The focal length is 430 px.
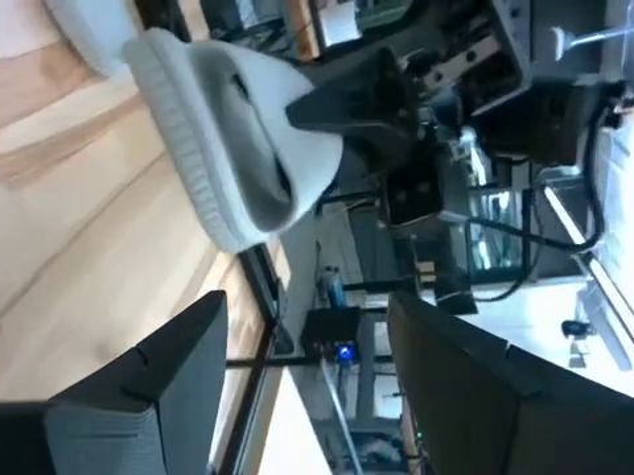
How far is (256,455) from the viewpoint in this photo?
0.304m

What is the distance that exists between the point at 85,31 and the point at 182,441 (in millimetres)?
398

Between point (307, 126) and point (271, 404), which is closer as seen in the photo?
point (307, 126)

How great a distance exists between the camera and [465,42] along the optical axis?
245 mm

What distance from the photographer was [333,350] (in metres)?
3.521

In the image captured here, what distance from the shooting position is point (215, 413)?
0.090 meters

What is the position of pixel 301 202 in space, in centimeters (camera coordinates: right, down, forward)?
(-0.8, -1.8, 21.6)

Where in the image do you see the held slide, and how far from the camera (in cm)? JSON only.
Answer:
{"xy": [226, 145], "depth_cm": 17.8}

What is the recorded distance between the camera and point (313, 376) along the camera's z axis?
3548 mm

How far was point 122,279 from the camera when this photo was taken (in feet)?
1.289

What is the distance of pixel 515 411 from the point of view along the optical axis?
65 millimetres

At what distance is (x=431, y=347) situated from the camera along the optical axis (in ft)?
0.287

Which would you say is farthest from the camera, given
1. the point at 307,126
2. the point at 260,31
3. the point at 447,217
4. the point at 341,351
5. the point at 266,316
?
the point at 341,351

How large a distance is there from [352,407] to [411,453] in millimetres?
537

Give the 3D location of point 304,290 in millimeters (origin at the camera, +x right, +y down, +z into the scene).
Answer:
(-121, 472, 3834)

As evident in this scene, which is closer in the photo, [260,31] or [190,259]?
[190,259]

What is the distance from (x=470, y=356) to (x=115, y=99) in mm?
437

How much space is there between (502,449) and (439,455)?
0.021 meters
